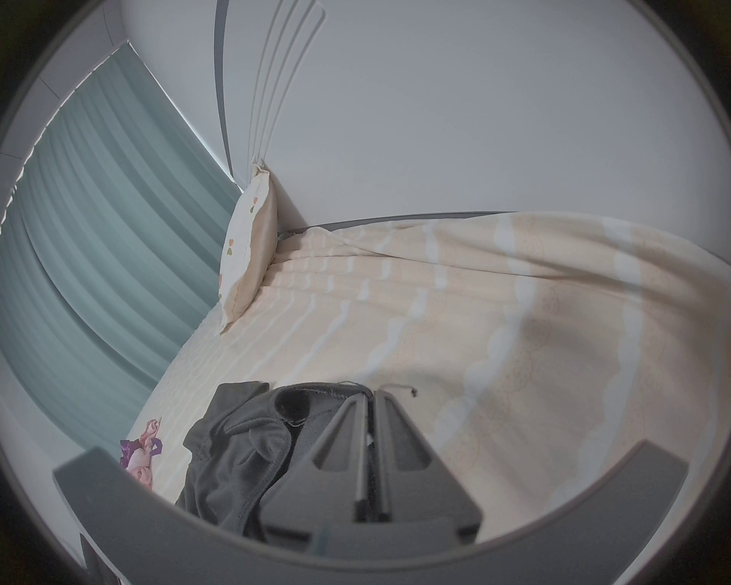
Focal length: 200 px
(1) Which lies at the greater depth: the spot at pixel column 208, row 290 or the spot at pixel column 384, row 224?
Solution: spot at pixel column 208, row 290
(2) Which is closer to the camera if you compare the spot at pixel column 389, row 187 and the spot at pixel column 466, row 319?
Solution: spot at pixel column 466, row 319
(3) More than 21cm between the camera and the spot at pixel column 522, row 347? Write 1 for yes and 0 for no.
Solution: 0
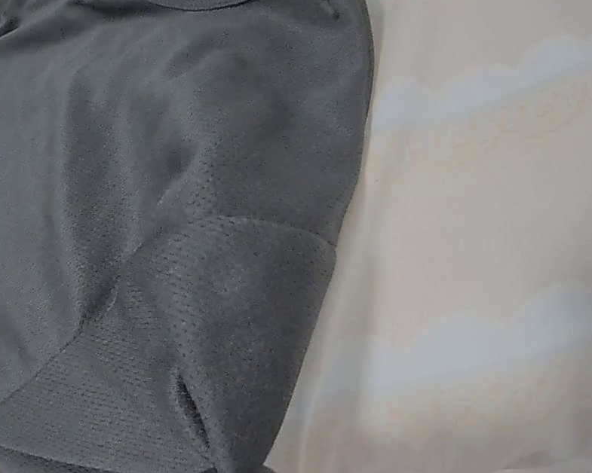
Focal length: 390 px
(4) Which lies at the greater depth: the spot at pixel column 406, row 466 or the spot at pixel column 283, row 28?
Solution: spot at pixel column 283, row 28
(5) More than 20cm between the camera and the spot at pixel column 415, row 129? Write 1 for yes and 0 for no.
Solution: 0
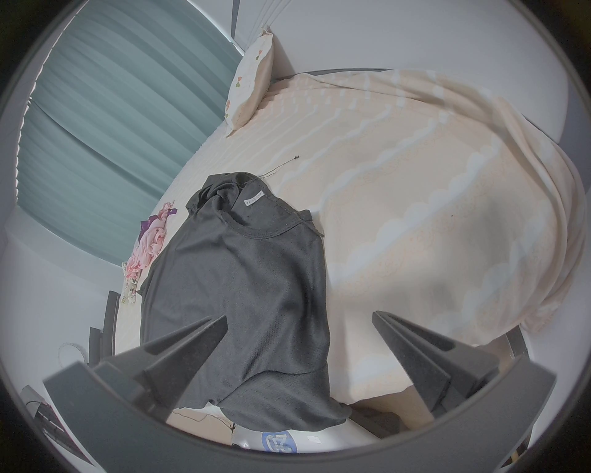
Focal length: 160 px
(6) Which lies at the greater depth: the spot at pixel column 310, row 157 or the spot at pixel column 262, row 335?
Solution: spot at pixel column 310, row 157
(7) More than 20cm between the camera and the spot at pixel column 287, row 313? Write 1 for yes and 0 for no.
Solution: 0
